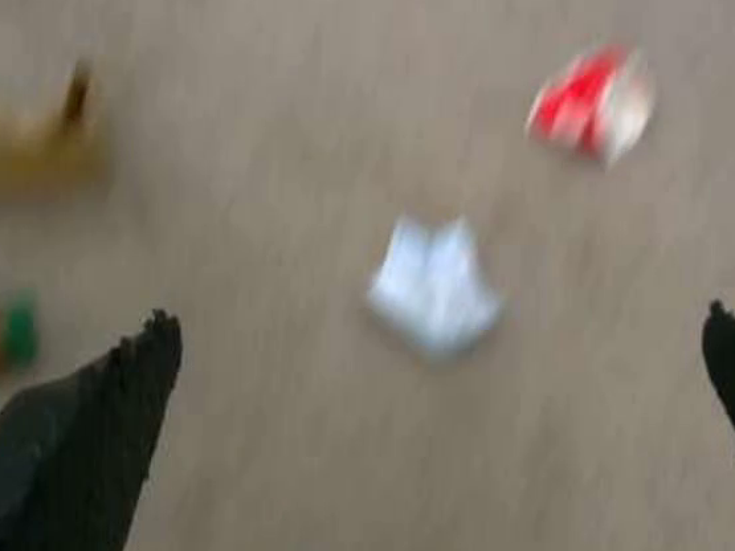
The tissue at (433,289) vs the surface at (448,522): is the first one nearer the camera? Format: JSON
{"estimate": false}
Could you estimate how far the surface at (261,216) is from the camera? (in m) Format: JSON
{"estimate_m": 0.665}
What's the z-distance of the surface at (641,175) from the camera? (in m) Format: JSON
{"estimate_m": 0.760}
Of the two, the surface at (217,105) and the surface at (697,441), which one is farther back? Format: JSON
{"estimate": "surface at (217,105)"}
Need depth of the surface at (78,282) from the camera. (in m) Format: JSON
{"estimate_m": 0.604}
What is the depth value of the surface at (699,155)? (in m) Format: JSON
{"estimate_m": 0.791}
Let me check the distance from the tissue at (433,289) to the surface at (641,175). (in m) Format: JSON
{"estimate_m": 0.312}
